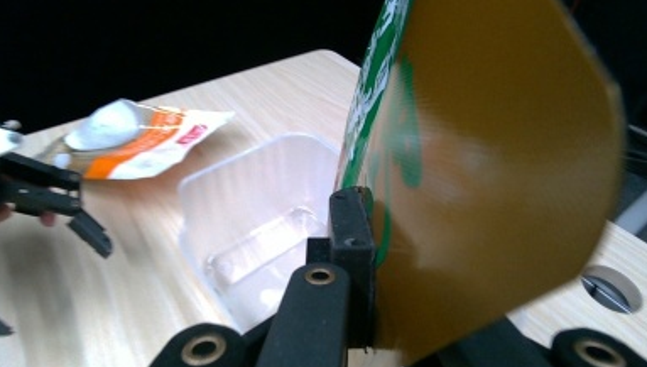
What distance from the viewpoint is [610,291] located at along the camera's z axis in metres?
0.348

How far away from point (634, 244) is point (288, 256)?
0.354 m

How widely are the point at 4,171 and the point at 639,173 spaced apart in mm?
2010

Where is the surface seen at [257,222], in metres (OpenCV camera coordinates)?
(-0.065, 0.039, 0.364)

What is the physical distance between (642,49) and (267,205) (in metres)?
1.728

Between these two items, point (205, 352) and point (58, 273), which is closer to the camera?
point (205, 352)

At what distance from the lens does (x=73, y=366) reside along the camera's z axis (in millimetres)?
271

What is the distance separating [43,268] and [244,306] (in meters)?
0.208

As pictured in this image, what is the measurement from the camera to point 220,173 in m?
0.304

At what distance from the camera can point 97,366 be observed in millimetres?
272

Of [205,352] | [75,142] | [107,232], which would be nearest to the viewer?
[205,352]

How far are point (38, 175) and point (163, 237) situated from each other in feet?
0.385

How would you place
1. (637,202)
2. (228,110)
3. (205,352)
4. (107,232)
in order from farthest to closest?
(637,202), (228,110), (107,232), (205,352)

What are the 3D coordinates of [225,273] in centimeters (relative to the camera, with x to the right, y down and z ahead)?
(-8.8, 8.1, 33.0)

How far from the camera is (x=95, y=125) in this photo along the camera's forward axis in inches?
17.27

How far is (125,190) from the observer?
1.334 feet

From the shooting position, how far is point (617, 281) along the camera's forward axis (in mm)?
347

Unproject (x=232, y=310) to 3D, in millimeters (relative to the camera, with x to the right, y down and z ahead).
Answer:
(-65, 91, 262)

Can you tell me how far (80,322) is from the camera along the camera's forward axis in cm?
29.6

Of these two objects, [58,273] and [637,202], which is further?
[637,202]

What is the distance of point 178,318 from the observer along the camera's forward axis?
0.300 m

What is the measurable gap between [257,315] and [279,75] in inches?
16.70

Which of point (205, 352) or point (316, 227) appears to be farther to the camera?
point (316, 227)
